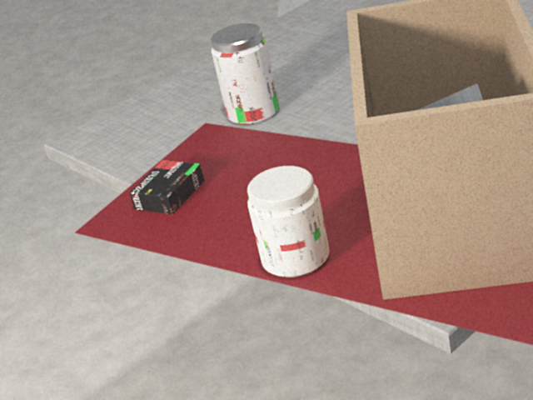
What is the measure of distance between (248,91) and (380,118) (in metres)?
0.518

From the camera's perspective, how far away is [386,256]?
40.06 inches

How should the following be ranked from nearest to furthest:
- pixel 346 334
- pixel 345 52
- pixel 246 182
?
pixel 246 182 < pixel 345 52 < pixel 346 334

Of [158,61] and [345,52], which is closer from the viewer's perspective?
[345,52]

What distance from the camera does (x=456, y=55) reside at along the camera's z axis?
119.8 cm

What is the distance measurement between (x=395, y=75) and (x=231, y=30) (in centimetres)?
32.4

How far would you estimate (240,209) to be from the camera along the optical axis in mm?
1262

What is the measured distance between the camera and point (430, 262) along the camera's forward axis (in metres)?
1.020

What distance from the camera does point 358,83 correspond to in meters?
1.010

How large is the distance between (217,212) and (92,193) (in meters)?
1.768

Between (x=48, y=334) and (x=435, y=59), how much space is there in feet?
4.963

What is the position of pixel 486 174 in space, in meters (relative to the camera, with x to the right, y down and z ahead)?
(0.221, -0.026, 0.958)

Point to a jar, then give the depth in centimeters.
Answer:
(287,221), 106.6 centimeters

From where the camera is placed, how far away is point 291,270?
43.41 inches

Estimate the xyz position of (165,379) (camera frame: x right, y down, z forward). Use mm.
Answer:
(-231, 410, 2175)

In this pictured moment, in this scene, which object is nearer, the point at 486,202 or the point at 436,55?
the point at 486,202

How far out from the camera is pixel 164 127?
1.515 m

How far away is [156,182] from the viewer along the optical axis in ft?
4.290
